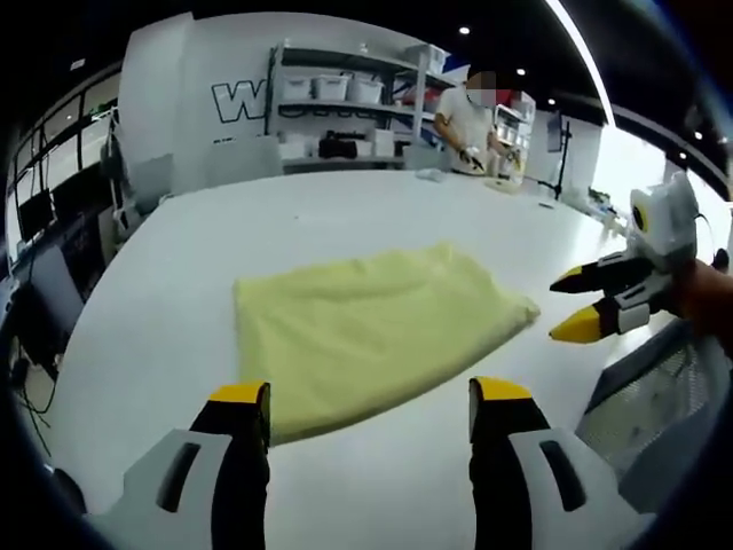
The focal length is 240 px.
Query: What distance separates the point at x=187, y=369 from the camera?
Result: About 0.174 metres
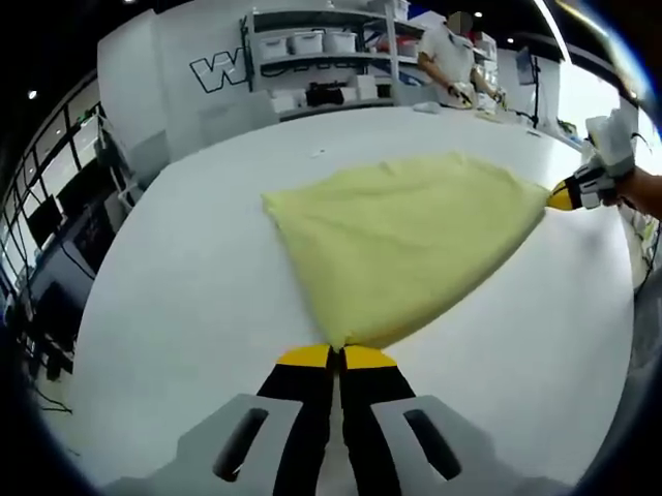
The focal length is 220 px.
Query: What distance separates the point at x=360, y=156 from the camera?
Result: About 0.361 metres
